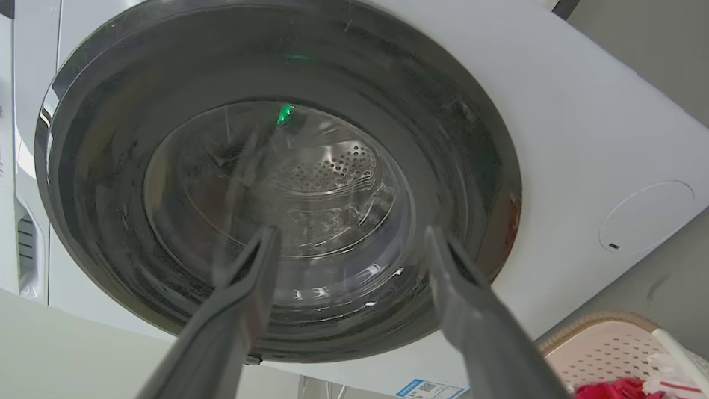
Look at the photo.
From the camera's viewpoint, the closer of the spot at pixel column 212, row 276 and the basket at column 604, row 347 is the basket at column 604, row 347.
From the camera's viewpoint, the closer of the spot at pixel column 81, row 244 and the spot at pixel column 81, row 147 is the spot at pixel column 81, row 147.
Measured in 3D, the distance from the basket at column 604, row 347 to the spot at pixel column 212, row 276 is 19.3 in.
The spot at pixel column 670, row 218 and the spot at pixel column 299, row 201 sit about 18.5 in from each other.
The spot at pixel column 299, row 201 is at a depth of 18.8 in.
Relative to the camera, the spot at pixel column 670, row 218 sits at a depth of 18.2 in.
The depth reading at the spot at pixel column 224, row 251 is 19.5 in.
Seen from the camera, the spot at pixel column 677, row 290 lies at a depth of 18.2 in.
